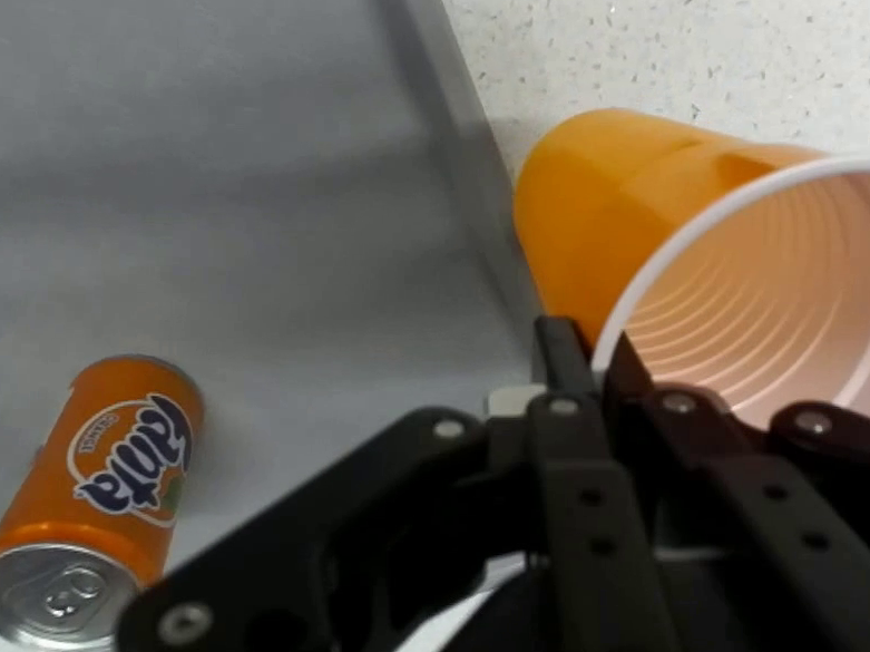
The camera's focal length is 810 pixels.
### Is the orange soda can at <94, 499> small enough across to fit a 24 mm opening?
A) No
B) Yes
A)

### Guess the length of the orange soda can at <94, 499>.
A) 174 mm
B) 264 mm
C) 115 mm
C)

